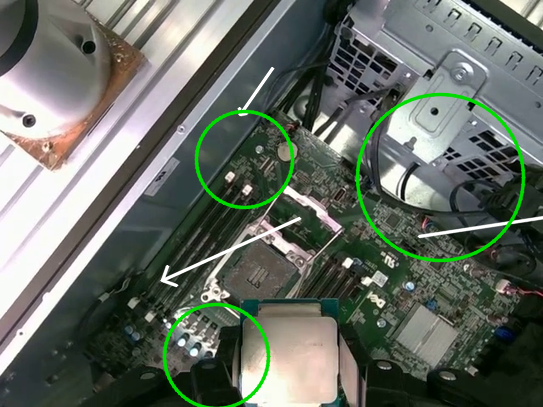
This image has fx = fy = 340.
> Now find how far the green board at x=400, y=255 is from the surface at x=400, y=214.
Looks like 3.9 cm.
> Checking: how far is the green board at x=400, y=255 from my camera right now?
It's about 32.5 cm away.
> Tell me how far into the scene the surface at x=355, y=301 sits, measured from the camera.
Looks like 29.4 cm.
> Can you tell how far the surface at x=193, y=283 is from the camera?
Close to 32.1 cm.
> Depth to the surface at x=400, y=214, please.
32.8 cm from the camera.
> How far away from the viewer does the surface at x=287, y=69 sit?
It's roughly 30.1 cm from the lens.
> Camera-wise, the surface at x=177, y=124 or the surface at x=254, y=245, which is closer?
Closer: the surface at x=177, y=124
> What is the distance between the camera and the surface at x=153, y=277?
About 32.2 cm.
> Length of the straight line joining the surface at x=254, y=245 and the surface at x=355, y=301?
They're about 10.5 cm apart.
